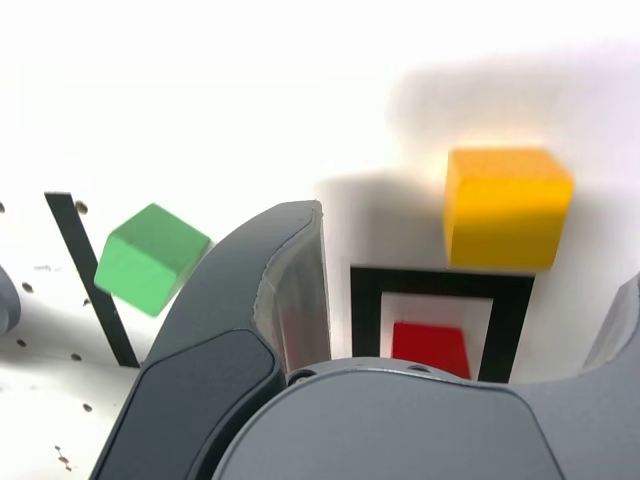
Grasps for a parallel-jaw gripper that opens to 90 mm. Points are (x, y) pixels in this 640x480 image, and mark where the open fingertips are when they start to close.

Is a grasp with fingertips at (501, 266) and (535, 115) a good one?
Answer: Yes

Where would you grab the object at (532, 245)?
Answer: [[401, 187], [589, 211]]

